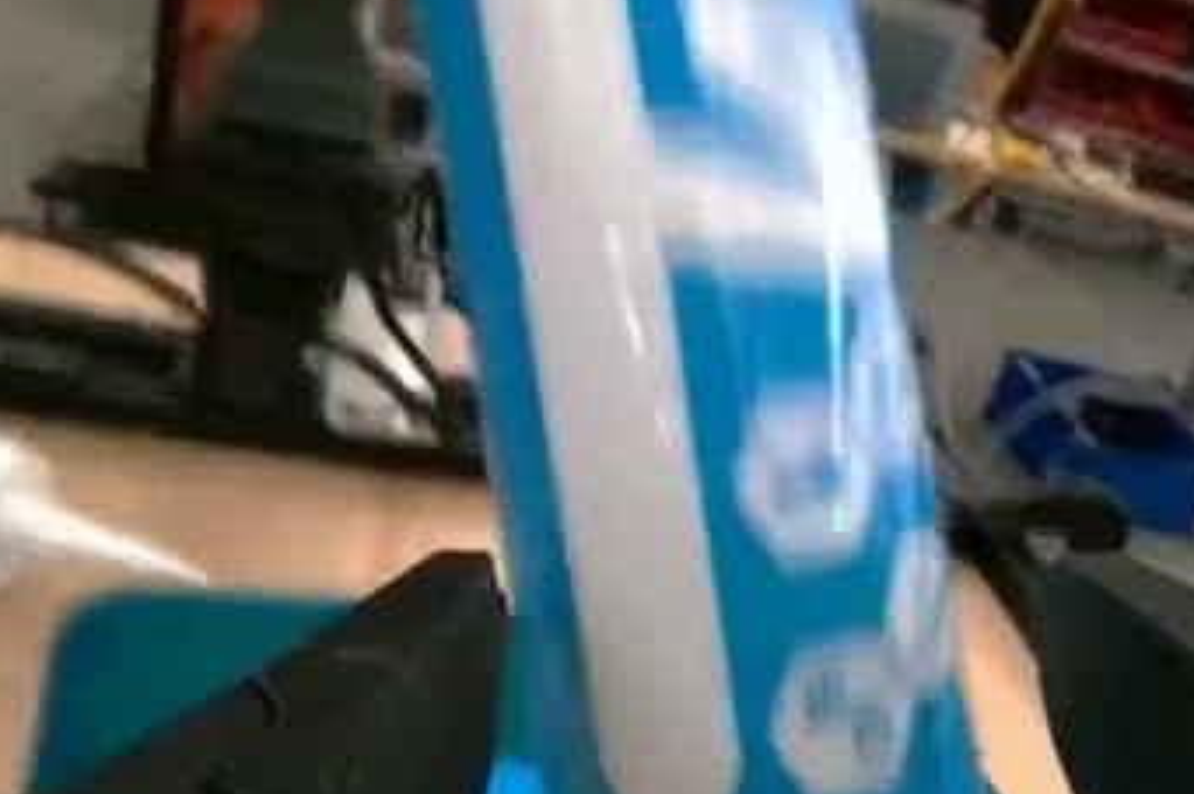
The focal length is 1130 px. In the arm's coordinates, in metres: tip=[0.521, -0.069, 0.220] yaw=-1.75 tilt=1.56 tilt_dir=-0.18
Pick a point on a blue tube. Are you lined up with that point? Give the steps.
Blue tube: pixel (674, 344)
Where the gripper would land, going straight down: (769, 577)
Error right in the image ~ -0.016 m
Error up in the image ~ -0.005 m, ignoring height (the point only appears above the landing spot because of the viewpoint)
Image right, in the arm's axes = (cos(yaw), sin(yaw)) = (cos(-1.75), sin(-1.75)) = (-0.178, -0.984)
Image up, in the arm's axes = (-sin(yaw), cos(yaw)) = (0.984, -0.178)
Move = error right * image right + error up * image up = -0.016 * (-0.178, -0.984) + (-0.005) * (0.984, -0.178) = (-0.002, 0.017) m
Goal = tip + move = (0.521, -0.069) + (-0.002, 0.017) = (0.519, -0.052) m
Length of the move = sqrt((-0.002)**2 + 0.017**2) = 0.017 m
Lined up (within 0.02 m)? 0.017 < 0.02, so yes
